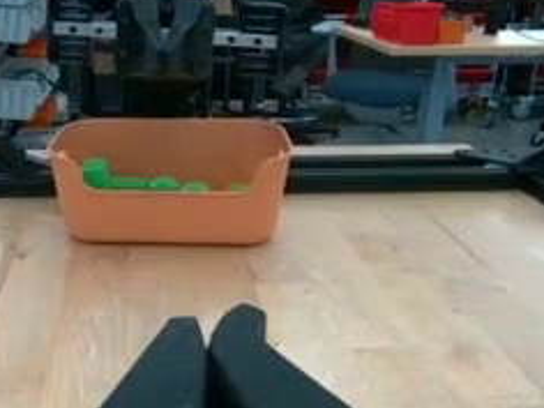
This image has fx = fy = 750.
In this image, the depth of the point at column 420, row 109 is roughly 133 in.
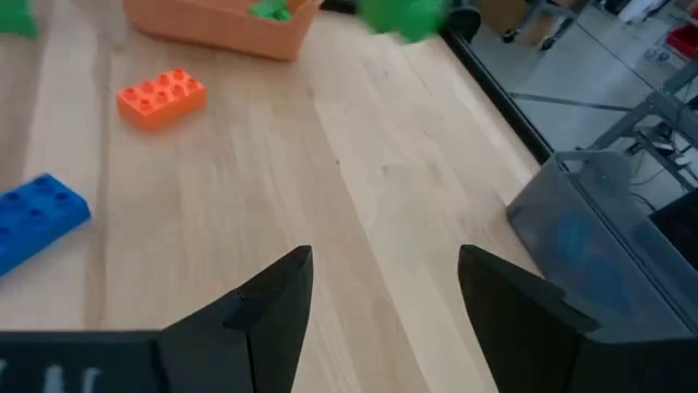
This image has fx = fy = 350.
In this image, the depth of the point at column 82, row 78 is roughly 12 in.
